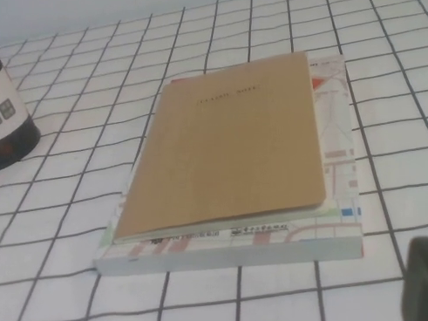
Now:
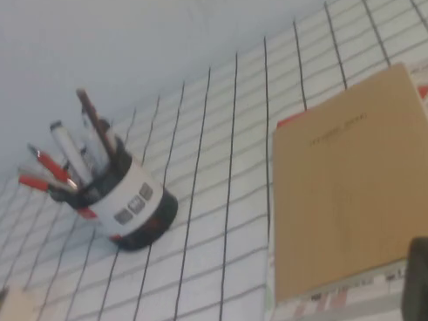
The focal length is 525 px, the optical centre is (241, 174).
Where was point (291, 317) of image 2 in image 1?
[124, 256]
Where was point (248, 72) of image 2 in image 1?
[157, 35]
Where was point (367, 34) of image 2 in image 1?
[281, 29]
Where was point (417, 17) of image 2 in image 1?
[330, 25]
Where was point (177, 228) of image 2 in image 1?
[30, 160]
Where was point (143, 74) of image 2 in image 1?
[46, 6]
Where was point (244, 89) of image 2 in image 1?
[148, 48]
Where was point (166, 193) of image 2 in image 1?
[30, 122]
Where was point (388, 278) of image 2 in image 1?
[233, 233]
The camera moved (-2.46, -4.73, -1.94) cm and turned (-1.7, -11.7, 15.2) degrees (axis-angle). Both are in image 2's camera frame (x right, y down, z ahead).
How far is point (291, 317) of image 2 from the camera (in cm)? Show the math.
Same point in image 1: (124, 256)
Lens distortion: small
Corrected for the turn = (124, 256) rotated by (1.7, 11.7, -15.2) degrees = (255, 252)
Disparity in y = 252 - 317 = -65 px
Pixels from centre = 252 - 174 = 78 px
Depth = (focal length × move down - pixels from centre × move ahead) / disparity = (525 × (-4.73) - 78 × (-1.94)) / (-65) = (-2483.25 - (-151.32)) / (-65) = -2331.93 / (-65) = 35.9 cm
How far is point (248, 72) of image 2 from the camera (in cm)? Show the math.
Same point in image 1: (157, 35)
Lens distortion: small
Corrected for the turn = (157, 35) rotated by (1.7, 11.7, -15.2) degrees = (228, 34)
Disparity in y = 34 - 72 = -38 px
Pixels from centre = 34 - 174 = -140 px
Depth = (focal length × move down - pixels from centre × move ahead) / disparity = (525 × (-4.73) - (-140) × (-1.94)) / (-38) = (-2483.25 - 271.6) / (-38) = -2754.85 / (-38) = 72.5 cm
